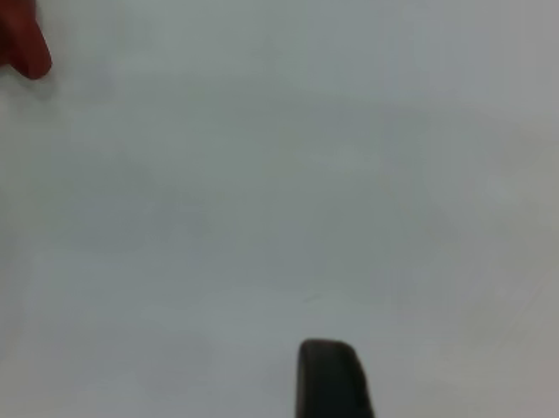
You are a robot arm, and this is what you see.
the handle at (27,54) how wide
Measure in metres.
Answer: 0.022 m
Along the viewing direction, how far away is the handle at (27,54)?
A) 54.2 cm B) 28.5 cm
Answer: A) 54.2 cm
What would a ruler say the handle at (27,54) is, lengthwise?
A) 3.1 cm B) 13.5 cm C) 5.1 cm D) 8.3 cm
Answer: C) 5.1 cm
